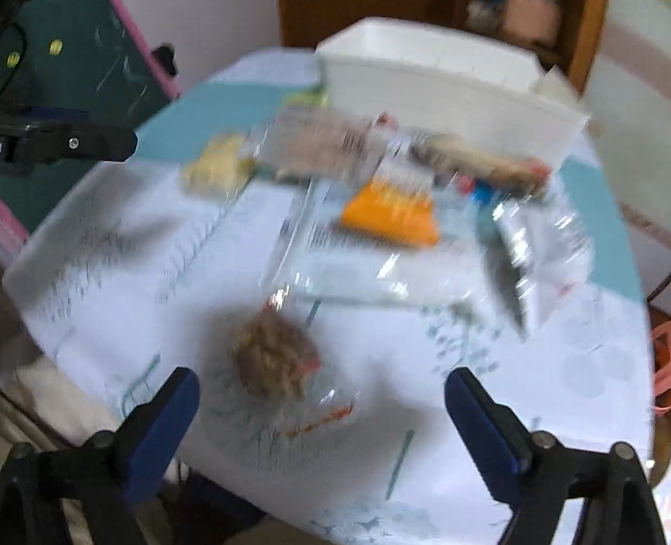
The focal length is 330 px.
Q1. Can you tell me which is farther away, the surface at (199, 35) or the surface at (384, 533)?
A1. surface at (199, 35)

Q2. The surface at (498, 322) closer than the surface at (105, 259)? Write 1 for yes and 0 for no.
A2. 1

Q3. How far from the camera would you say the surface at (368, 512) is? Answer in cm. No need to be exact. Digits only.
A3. 14

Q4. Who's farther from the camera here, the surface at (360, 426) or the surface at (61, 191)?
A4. surface at (61, 191)

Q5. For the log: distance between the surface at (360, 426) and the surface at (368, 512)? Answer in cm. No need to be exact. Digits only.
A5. 5

